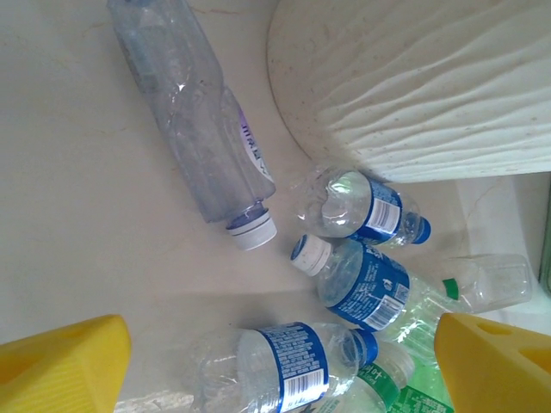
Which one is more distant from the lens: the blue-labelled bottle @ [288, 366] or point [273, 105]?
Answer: Point [273, 105]
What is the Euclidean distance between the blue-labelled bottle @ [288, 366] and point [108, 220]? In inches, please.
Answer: Roughly 6.0 in
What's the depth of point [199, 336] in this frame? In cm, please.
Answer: Roughly 24.6 cm
